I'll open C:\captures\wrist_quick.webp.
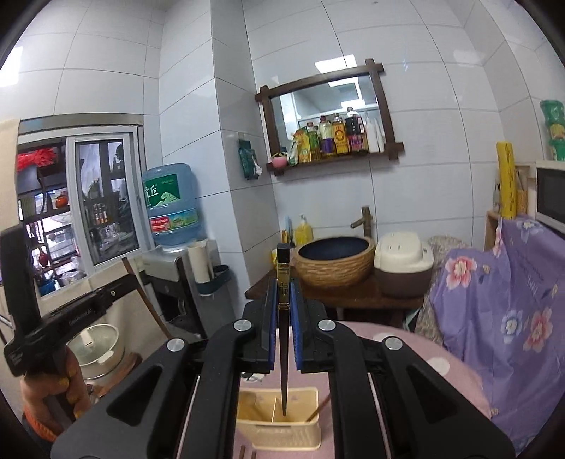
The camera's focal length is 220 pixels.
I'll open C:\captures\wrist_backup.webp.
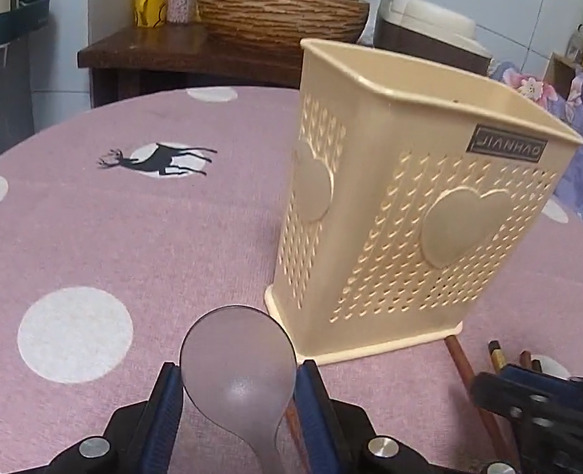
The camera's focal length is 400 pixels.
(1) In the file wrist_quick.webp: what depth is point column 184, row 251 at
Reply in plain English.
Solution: It's 0.897 metres away.
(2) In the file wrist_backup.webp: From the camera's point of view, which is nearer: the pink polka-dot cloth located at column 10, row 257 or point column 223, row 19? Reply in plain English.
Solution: The pink polka-dot cloth located at column 10, row 257 is in front.
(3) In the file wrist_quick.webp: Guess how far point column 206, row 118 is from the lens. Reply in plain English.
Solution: 0.925 metres.
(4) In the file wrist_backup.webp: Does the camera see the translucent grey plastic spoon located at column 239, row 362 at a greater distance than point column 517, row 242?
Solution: No.
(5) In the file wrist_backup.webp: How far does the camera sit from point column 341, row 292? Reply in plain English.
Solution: It's roughly 0.184 metres from the lens.
